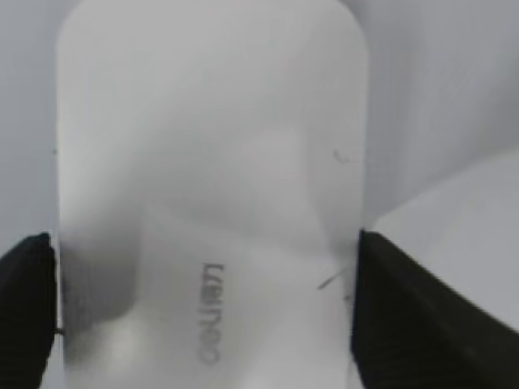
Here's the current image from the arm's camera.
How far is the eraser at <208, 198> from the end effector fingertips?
Distance is 2.2cm.
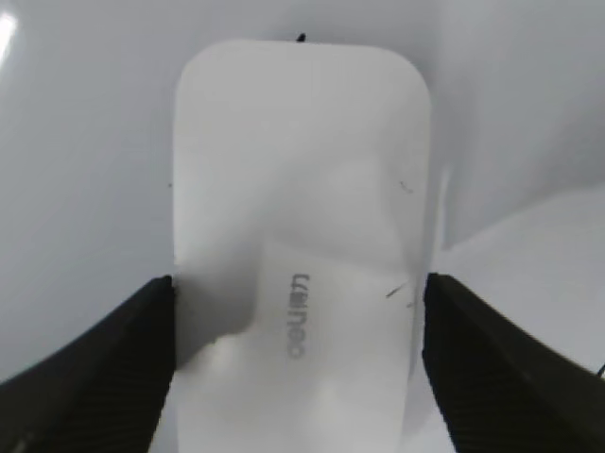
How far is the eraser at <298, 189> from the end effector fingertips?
Distance is 3.2cm.
